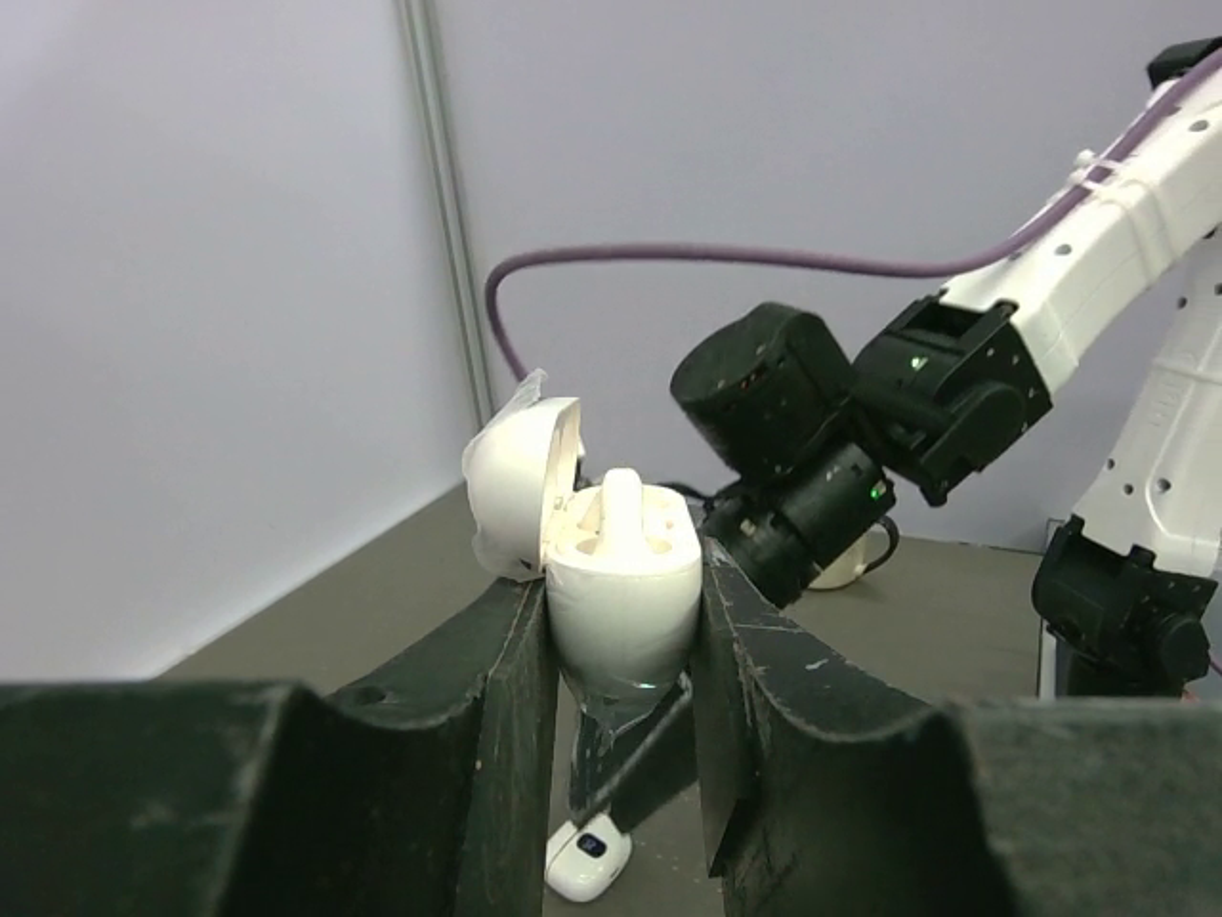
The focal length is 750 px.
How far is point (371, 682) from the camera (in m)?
0.08
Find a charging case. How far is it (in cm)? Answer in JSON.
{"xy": [613, 545], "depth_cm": 11.2}
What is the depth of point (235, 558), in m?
0.78
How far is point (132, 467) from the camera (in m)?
0.68
